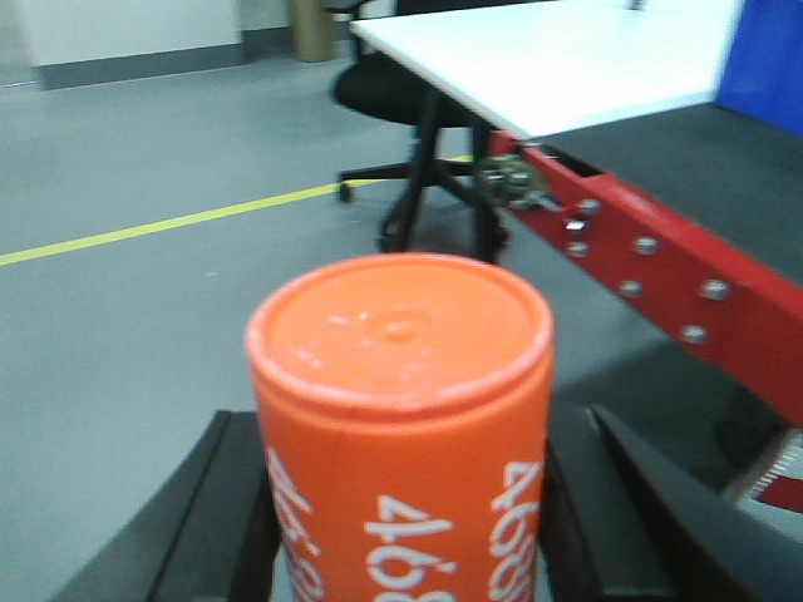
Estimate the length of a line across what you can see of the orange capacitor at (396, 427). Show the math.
Actual size ≈ 3.9 cm
Opposite edges: (260, 427), (545, 427)
Size in pixels = 545 - 260 = 285 px
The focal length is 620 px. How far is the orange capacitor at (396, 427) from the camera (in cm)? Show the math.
Distance = focal length × actual size / size in pixels = 620 × 3.9 / 285 = 8.5 cm
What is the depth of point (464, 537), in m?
0.082
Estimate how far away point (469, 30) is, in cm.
133.9
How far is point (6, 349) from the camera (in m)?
1.563
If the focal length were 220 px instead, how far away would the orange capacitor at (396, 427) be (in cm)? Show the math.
Distance = focal length × actual size / size in pixels = 220 × 3.9 / 285 = 3.0 cm
